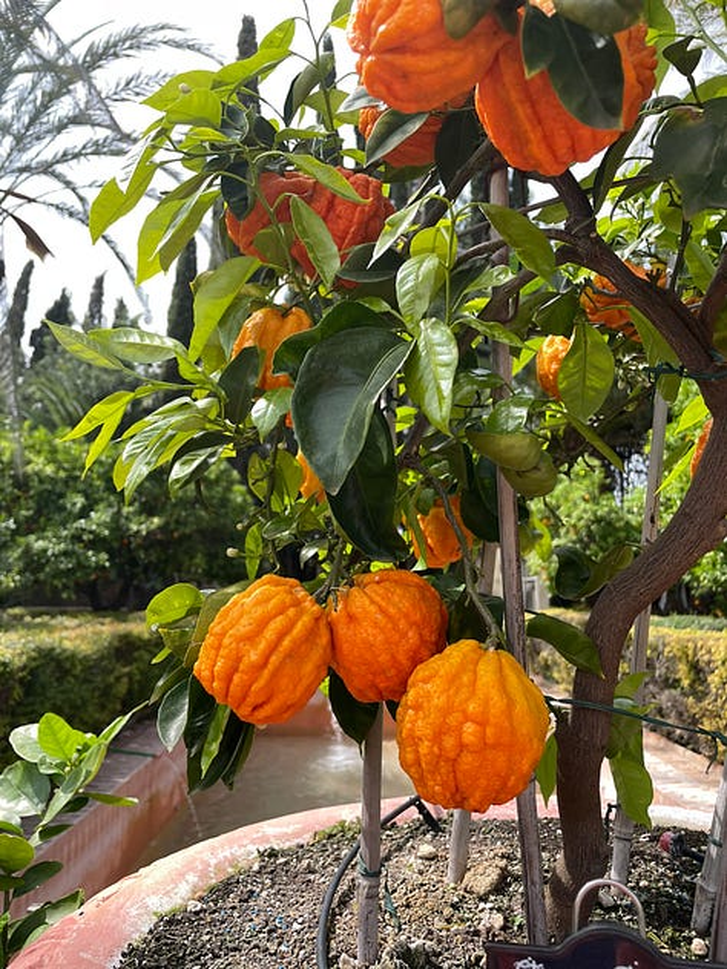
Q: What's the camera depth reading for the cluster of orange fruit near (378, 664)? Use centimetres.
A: About 65.1 centimetres
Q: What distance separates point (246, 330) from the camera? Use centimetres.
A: About 76.5 centimetres
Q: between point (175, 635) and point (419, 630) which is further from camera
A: Point (175, 635)
